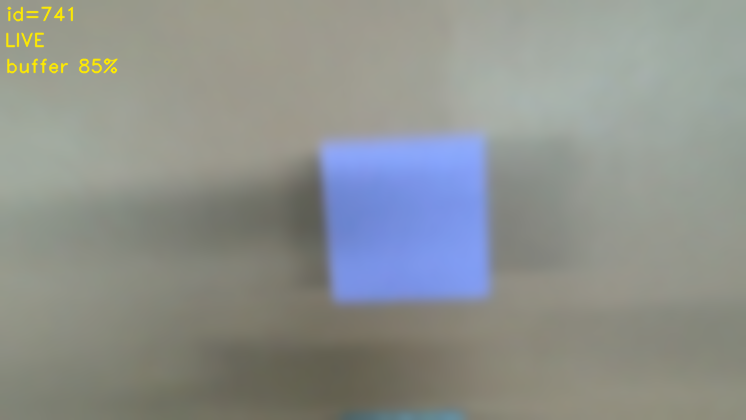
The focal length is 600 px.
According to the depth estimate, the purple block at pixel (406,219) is 220 mm from the camera.
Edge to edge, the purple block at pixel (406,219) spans 61 mm.
